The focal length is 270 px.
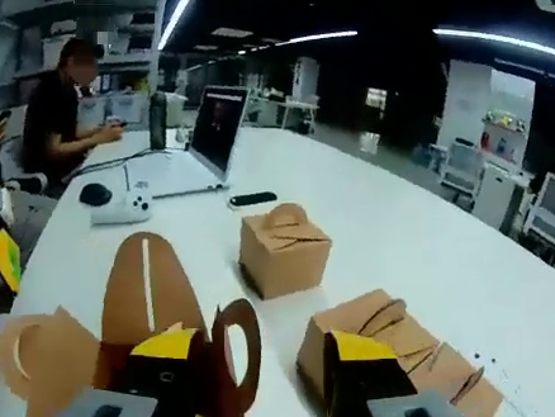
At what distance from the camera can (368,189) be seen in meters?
0.819

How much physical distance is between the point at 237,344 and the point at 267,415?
0.096m

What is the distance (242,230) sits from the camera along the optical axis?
389mm

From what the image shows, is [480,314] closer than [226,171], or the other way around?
[480,314]

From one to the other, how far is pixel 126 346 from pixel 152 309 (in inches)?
1.59

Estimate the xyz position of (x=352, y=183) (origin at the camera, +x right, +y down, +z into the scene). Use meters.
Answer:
(0.251, -0.084, 0.862)

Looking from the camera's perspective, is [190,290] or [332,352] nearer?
[332,352]

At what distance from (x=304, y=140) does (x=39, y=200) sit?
134.1 centimetres

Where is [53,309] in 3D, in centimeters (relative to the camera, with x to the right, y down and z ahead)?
(-29.8, 13.8, 24.6)

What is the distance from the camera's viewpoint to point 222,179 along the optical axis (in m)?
0.677

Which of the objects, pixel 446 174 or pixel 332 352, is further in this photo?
pixel 446 174

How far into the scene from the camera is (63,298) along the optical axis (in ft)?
0.884

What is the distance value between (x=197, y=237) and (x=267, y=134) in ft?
3.747

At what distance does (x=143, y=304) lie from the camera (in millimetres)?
178

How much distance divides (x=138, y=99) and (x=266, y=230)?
207.1 centimetres

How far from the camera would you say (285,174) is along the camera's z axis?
860mm

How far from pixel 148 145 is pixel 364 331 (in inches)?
45.15

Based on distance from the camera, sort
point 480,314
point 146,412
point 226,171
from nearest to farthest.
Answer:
point 146,412 < point 480,314 < point 226,171

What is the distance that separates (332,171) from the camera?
3.125 ft

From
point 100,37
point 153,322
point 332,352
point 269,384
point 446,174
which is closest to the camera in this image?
point 332,352

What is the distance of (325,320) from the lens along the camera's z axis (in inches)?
8.81

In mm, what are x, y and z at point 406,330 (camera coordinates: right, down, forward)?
(122, 113, 211)

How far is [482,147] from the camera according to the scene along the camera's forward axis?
275.4cm
